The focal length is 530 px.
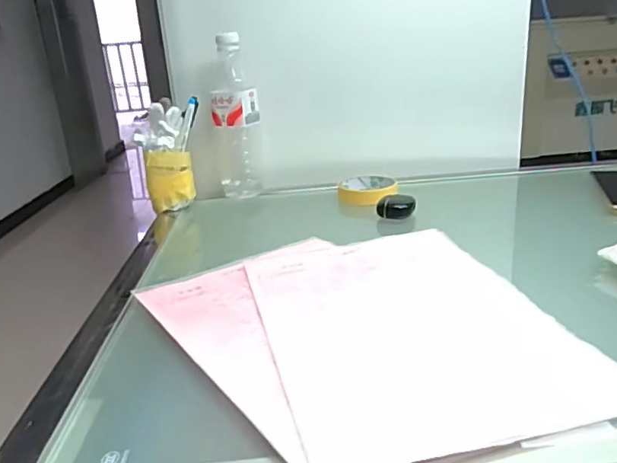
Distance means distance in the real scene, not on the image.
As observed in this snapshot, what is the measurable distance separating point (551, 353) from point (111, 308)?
14.26 inches

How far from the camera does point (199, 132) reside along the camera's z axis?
30.99 inches

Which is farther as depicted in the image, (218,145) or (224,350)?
(218,145)

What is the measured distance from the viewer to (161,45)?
746 millimetres

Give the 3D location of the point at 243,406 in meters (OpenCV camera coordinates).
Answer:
(-0.041, 0.110, 0.336)

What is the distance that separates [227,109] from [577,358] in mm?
545

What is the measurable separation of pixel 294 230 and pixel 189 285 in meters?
0.293

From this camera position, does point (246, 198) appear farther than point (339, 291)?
Yes

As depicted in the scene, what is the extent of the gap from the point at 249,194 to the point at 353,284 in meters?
0.369

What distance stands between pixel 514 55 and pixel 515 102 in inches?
2.70

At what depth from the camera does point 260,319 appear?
17.20 inches

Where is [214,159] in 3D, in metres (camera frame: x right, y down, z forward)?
(-0.142, -0.108, 0.804)

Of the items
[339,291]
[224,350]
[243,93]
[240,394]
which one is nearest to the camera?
[240,394]

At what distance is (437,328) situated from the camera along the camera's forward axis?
1.335 feet

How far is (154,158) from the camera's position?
72.5 cm

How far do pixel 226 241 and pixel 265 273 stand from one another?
286 millimetres

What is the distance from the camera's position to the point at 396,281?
0.474 metres

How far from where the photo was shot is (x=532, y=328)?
1.277 ft

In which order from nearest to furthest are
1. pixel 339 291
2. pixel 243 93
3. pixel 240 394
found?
pixel 240 394 < pixel 339 291 < pixel 243 93

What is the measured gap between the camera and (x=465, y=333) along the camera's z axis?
0.396 meters

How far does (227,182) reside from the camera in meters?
0.810

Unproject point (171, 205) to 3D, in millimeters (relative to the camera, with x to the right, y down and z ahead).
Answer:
(-191, -36, 745)
